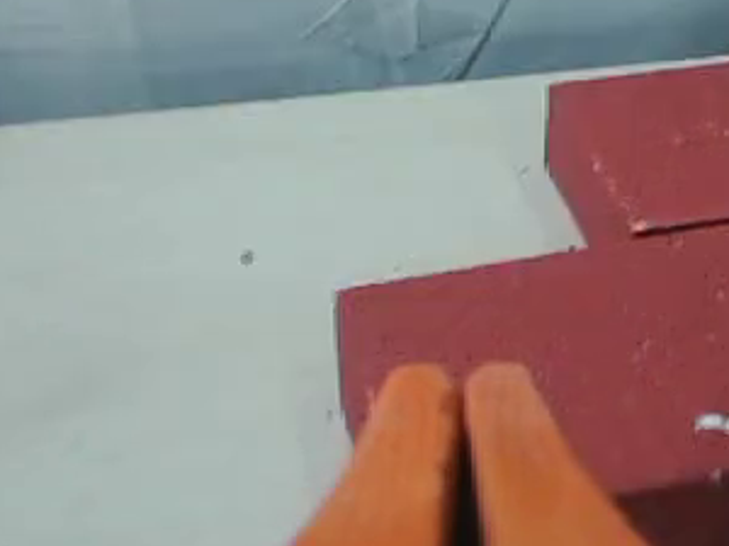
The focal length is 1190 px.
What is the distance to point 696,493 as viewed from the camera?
15.45 inches

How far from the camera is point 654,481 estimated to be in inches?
15.25

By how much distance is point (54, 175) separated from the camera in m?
0.61

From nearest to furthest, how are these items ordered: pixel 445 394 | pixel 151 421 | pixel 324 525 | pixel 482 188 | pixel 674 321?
pixel 324 525
pixel 445 394
pixel 674 321
pixel 151 421
pixel 482 188

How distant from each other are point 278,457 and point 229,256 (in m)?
0.12

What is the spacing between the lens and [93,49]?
66.0 centimetres

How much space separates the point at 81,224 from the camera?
0.58m

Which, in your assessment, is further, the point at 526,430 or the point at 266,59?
the point at 266,59

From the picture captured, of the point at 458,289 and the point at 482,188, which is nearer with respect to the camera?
the point at 458,289

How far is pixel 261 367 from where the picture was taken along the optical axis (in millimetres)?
501

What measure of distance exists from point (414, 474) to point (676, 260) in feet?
1.29

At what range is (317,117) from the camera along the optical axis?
646 mm

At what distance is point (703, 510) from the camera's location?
39.9 centimetres

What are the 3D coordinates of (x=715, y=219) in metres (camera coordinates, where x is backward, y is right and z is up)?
(-0.487, 0.145, 0.022)

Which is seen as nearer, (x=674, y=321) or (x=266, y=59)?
(x=674, y=321)

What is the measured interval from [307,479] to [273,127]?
0.24 meters

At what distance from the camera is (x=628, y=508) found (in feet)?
1.28

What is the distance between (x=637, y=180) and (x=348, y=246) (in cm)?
13.8

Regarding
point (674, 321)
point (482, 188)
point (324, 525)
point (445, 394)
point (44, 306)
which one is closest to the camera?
point (324, 525)

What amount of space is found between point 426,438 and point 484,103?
56.6 cm

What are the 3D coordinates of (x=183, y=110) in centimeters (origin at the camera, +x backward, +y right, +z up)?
(-65.7, -9.9, 8.9)

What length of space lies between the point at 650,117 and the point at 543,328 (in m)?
0.16

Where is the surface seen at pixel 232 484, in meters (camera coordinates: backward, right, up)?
(-0.456, -0.048, -0.077)
